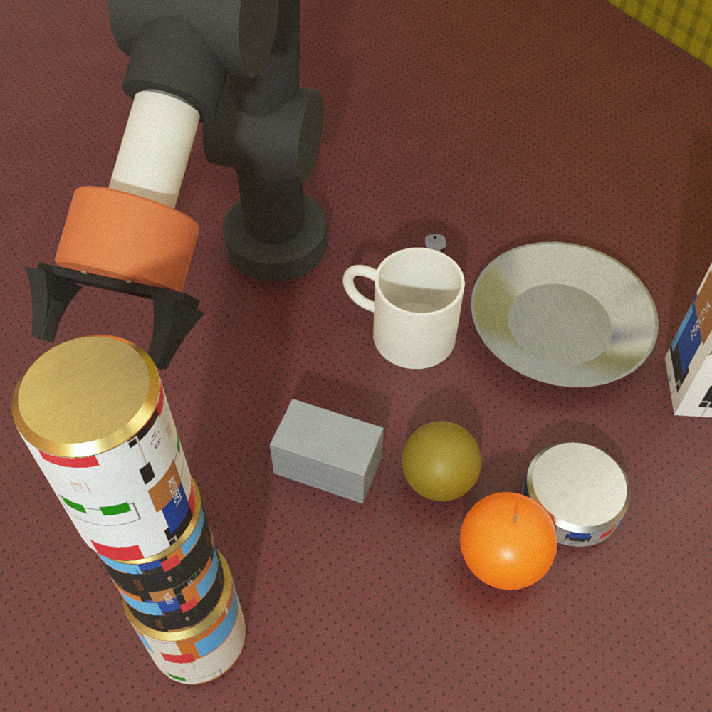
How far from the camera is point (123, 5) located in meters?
0.555

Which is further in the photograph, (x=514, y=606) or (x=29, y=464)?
(x=29, y=464)

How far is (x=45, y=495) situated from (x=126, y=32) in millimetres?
397

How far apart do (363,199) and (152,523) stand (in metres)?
0.590

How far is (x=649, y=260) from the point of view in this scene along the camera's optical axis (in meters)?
0.916

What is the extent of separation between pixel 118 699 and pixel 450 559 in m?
0.278

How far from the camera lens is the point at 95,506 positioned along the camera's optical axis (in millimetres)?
418

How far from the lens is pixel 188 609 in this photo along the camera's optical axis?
55.0cm

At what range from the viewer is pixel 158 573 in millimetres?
495

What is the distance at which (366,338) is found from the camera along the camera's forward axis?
2.804 feet

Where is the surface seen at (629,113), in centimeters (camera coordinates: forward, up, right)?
(105.3, 29.0, 32.8)

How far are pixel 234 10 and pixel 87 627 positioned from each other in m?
0.470

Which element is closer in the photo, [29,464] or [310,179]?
[29,464]

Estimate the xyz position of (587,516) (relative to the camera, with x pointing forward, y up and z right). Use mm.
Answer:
(707, -129, 186)

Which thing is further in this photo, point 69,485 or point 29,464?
point 29,464

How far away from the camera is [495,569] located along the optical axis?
0.665m

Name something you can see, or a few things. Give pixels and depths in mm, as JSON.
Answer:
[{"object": "plate", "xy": [564, 314], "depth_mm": 868}, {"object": "ball", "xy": [441, 461], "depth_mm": 705}]

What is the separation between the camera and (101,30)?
114.5cm
